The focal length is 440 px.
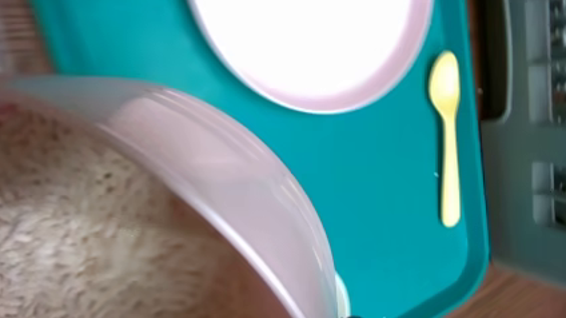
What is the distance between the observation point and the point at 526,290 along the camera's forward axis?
471 millimetres

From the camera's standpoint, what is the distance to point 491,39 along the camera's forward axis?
375 mm

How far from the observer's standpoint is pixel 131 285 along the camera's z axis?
0.355 feet

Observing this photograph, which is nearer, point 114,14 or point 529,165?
point 114,14

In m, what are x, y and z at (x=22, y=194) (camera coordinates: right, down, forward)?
(-0.057, 0.008, 0.102)

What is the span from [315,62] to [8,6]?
0.182m

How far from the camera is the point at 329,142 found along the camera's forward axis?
33.8 cm

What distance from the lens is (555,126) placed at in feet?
1.099

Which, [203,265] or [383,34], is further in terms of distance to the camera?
[383,34]

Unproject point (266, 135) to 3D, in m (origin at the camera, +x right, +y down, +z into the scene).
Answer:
(-0.011, -0.016, 0.317)

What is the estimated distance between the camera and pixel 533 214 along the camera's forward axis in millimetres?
374

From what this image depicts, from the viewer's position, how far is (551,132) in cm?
33.9

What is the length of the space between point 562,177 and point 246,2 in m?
0.293

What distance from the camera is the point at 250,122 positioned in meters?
0.312

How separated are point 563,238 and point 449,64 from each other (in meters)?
0.184

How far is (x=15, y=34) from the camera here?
0.256m

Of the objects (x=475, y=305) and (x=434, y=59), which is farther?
(x=475, y=305)

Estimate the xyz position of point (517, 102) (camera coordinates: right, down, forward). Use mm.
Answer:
(205, -50, 360)

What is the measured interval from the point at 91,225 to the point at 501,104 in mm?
372

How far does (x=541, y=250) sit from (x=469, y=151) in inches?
4.57

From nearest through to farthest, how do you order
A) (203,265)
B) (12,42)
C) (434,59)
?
(203,265) → (12,42) → (434,59)

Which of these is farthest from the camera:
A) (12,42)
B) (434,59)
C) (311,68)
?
(434,59)

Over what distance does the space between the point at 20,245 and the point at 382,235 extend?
309 millimetres
